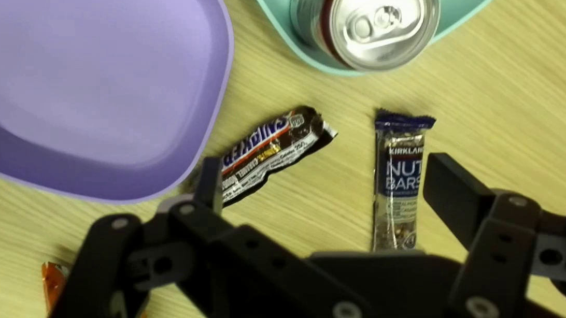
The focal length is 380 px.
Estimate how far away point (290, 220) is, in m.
0.33
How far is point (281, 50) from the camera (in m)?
0.28
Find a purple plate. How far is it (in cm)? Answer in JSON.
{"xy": [77, 49], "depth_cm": 26.8}
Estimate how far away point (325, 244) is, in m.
0.34
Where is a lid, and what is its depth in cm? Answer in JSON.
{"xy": [386, 3], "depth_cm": 17.7}
